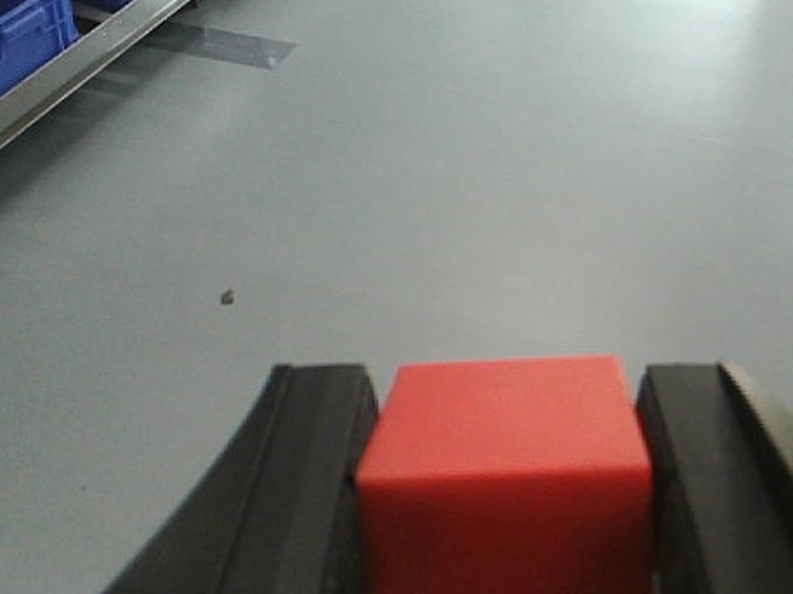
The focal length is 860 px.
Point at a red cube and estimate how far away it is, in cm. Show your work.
Position in the image: (507, 469)
Opposite edges: (361, 498), (651, 495)
Size in the image = sqrt((651 - 361)^2 + (498 - 495)^2) = 290 px
Actual size ≈ 3.4 cm
Distance = focal length * actual size / size in the image = 860 * 3.4 / 290 = 10.1 cm
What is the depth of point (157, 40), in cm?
224.6
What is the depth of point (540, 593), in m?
0.105
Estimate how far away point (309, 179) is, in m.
1.796
